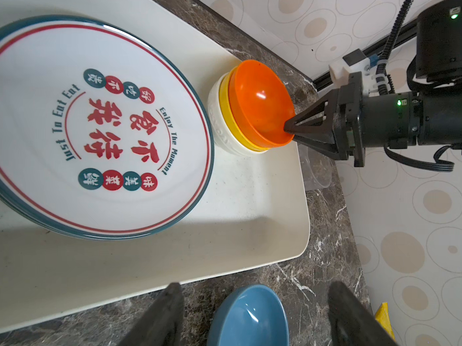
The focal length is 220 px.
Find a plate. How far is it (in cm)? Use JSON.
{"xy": [82, 120], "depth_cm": 20.2}
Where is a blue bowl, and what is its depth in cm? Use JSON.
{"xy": [248, 337], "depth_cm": 29.3}
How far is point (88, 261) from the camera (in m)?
0.194
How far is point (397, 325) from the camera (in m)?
0.621
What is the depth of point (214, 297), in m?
0.280
